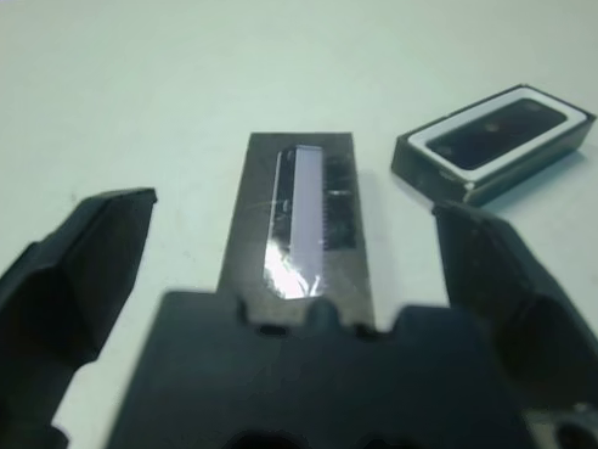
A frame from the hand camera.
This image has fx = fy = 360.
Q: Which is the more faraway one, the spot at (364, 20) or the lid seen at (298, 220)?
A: the spot at (364, 20)
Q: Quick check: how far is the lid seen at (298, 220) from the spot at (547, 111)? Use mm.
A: 168 millimeters
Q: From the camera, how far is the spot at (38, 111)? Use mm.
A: 256 millimeters
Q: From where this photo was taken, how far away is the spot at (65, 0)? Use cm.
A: 43.7 centimeters
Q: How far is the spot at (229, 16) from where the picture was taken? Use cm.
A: 37.9 centimeters
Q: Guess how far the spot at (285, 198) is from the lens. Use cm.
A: 15.1 centimeters
